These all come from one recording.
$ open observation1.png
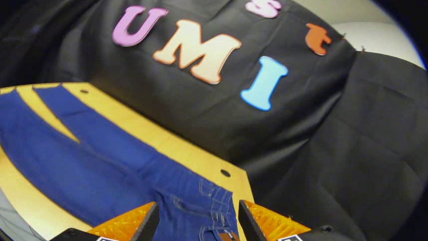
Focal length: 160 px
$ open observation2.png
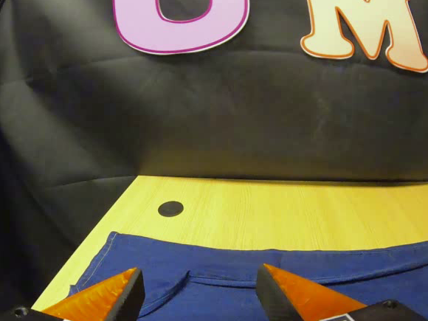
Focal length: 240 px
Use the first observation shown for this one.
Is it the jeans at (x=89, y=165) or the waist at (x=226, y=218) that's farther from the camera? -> The waist.
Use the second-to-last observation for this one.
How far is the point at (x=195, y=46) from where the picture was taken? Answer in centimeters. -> 70.7 cm.
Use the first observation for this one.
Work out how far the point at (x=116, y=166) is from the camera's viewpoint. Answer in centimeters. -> 33.8 cm.
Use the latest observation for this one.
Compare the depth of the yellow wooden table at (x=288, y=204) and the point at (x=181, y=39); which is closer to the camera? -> The point at (x=181, y=39).
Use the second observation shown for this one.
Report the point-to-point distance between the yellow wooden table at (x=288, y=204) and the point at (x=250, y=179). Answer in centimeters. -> 12.7 cm.
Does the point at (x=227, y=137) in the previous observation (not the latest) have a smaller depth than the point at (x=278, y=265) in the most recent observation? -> No.
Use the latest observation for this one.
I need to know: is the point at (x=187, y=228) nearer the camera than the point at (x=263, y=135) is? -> Yes.
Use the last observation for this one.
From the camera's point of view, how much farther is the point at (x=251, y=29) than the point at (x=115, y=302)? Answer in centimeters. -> 28.5 cm.
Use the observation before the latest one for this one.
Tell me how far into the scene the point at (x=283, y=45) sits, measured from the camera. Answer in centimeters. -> 75.2 cm.
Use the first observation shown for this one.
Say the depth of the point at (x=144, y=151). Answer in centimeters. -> 47.9 cm.
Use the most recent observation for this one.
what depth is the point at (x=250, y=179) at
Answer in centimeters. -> 56.4 cm.
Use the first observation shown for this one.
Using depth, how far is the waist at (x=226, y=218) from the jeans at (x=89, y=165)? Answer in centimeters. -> 39.3 cm.
